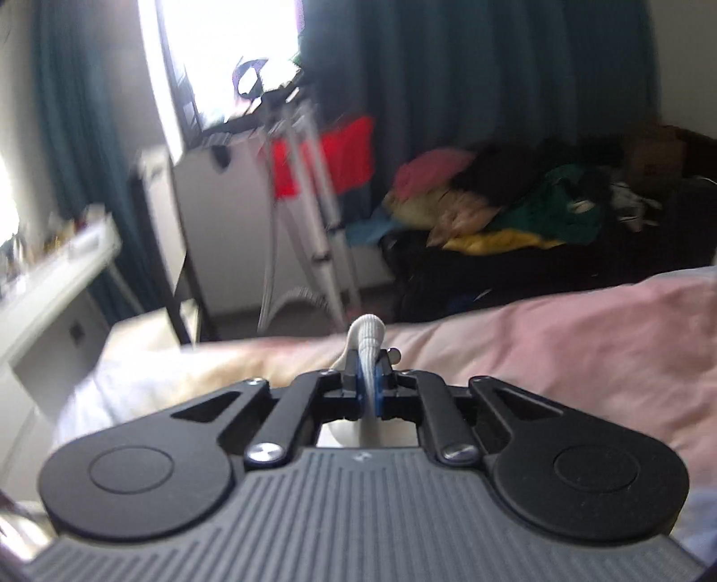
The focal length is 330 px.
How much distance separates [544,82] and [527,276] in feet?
3.160

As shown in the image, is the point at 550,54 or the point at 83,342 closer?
the point at 550,54

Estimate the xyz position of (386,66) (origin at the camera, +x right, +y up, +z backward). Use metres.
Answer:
(0.081, 0.890, -1.152)

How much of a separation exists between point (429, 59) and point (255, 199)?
3.366 ft

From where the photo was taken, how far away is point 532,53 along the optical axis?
105.8 centimetres

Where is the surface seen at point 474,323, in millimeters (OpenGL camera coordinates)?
(121, -43, -358)

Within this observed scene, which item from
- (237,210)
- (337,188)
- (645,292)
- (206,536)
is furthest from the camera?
(237,210)

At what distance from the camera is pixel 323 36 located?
1.083 metres

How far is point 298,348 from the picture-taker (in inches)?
15.04

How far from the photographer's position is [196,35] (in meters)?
1.189

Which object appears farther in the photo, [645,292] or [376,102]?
[376,102]

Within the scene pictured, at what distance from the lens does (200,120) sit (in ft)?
4.652

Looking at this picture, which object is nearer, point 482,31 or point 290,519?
point 290,519

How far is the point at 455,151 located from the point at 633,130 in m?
0.852

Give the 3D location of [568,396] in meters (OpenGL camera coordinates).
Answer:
(0.186, -0.103, -0.253)

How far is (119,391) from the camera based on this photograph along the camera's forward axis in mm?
347

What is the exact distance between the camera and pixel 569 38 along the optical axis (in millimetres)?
991

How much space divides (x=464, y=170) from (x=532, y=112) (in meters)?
0.521

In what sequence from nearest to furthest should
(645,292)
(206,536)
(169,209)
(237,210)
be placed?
(206,536)
(645,292)
(169,209)
(237,210)

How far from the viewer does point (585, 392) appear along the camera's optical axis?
0.823 ft

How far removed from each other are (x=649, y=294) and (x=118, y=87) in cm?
230.7

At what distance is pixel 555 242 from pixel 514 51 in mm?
919

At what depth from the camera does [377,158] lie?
134.9 cm
